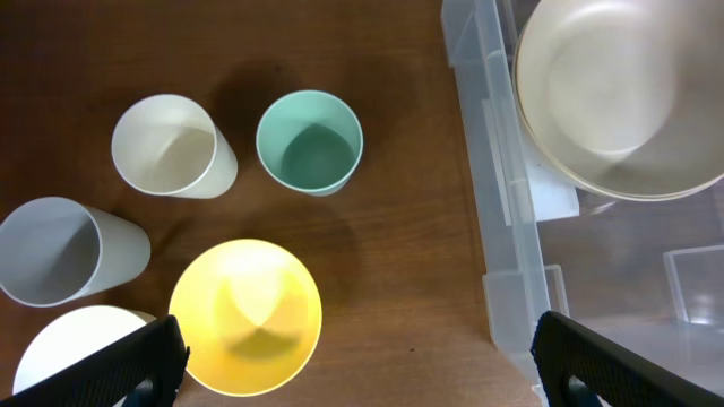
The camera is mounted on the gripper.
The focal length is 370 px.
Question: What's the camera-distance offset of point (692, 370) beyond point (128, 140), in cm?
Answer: ~4.9 cm.

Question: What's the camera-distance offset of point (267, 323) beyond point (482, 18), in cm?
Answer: ~9.9 cm.

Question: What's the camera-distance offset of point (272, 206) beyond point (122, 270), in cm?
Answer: ~5.2 cm.

